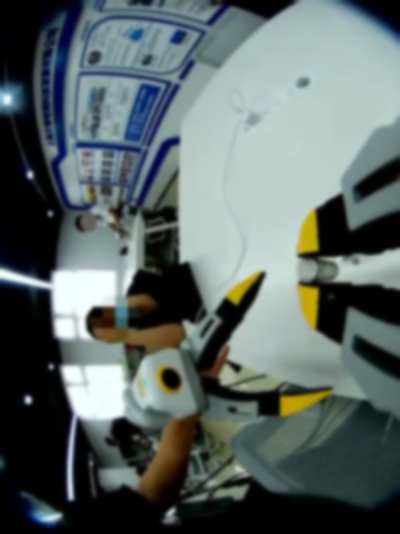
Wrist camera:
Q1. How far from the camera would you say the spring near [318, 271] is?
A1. The depth of the spring near [318, 271] is 0.10 metres.

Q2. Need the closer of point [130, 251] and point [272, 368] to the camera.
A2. In the depth comparison of point [130, 251] and point [272, 368], the closer one is point [272, 368].

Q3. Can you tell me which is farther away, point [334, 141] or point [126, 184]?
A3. Out of point [334, 141] and point [126, 184], the one further from the camera is point [126, 184].

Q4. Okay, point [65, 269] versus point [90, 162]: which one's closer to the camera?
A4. Of the two, point [65, 269] and point [90, 162], the one nearest the camera is point [90, 162].

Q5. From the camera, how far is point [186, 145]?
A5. The estimated depth of point [186, 145] from the camera is 0.79 metres.

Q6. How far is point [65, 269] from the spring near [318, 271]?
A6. Taking depth into account, point [65, 269] and the spring near [318, 271] are 4.77 metres apart.

